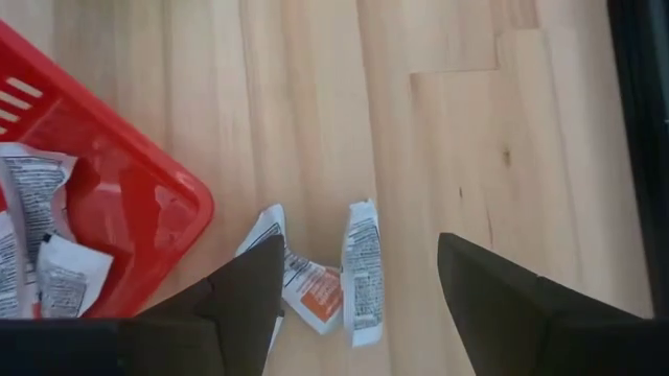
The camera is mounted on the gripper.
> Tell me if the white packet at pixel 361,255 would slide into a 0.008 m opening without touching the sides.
No
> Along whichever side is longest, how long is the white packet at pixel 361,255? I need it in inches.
Maybe 2.5 in.
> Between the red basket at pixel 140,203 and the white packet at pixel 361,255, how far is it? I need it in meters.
Just about 0.101 m.
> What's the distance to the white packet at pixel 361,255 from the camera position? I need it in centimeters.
About 15.1 cm from the camera.
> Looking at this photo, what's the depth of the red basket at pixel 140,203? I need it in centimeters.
Somewhere near 15.0 cm.
